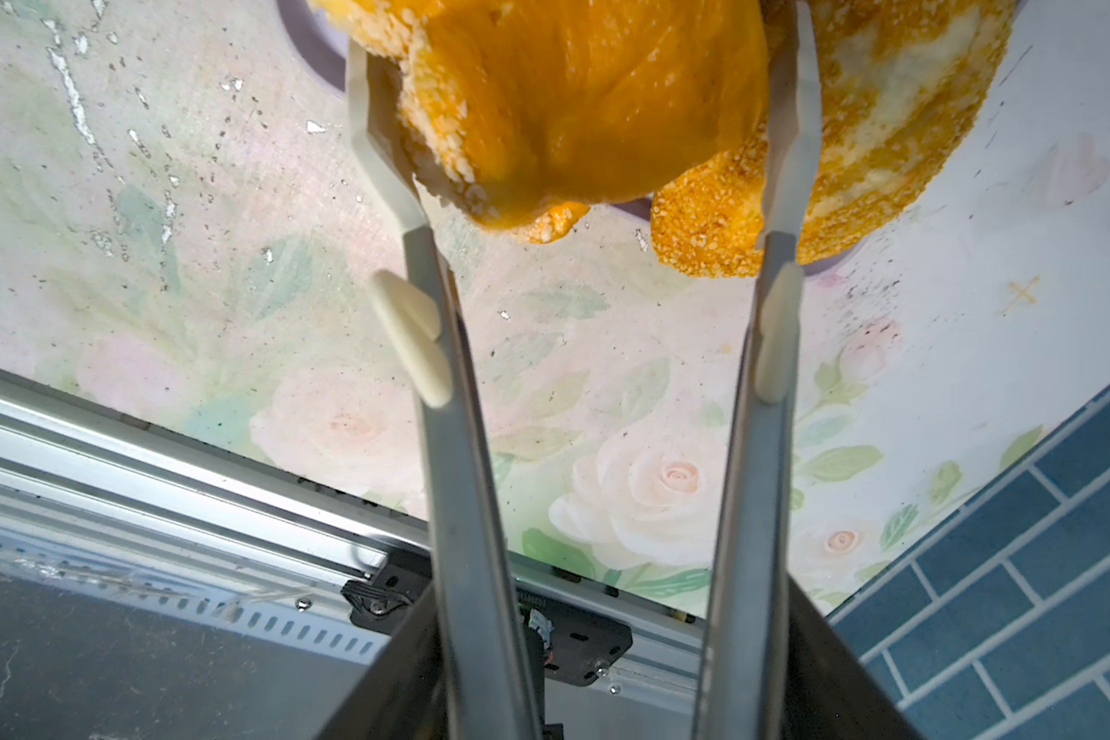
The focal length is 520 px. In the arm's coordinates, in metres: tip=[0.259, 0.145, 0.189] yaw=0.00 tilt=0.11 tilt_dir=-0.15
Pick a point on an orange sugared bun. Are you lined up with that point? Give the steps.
Orange sugared bun: pixel (556, 17)
Going straight down, the gripper lands at: (557, 229)
Gap right in the image ≈ -0.002 m
Gap up in the image ≈ 0.087 m
Image right, in the arm's axes = (cos(yaw), sin(yaw)) = (cos(0.00), sin(0.00)) = (1.000, 0.000)
Image up, in the arm's axes = (-sin(yaw), cos(yaw)) = (0.000, 1.000)
Move = gap right * image right + gap up * image up = -0.002 * (1.000, 0.000) + 0.087 * (0.000, 1.000) = (-0.002, 0.087) m
Goal = tip + move = (0.259, 0.145) + (-0.002, 0.087) = (0.257, 0.232) m
Length of the move = sqrt((-0.002)^2 + 0.087^2) = 0.087 m
Lined up (within 0.02 m)? 0.087 >= 0.02, so no
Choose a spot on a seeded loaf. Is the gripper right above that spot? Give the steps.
Seeded loaf: pixel (891, 80)
Going straight down, the gripper lands at: (557, 229)
Gap right in the image ≈ 0.109 m
Gap up in the image ≈ 0.069 m
Image right, in the arm's axes = (cos(yaw), sin(yaw)) = (cos(0.00), sin(0.00)) = (1.000, 0.000)
Image up, in the arm's axes = (-sin(yaw), cos(yaw)) = (0.000, 1.000)
Move = gap right * image right + gap up * image up = 0.109 * (1.000, 0.000) + 0.069 * (0.000, 1.000) = (0.109, 0.069) m
Goal = tip + move = (0.259, 0.145) + (0.109, 0.069) = (0.368, 0.214) m
Length of the move = sqrt(0.109^2 + 0.069^2) = 0.129 m
Lined up (within 0.02 m)? 0.129 >= 0.02, so no
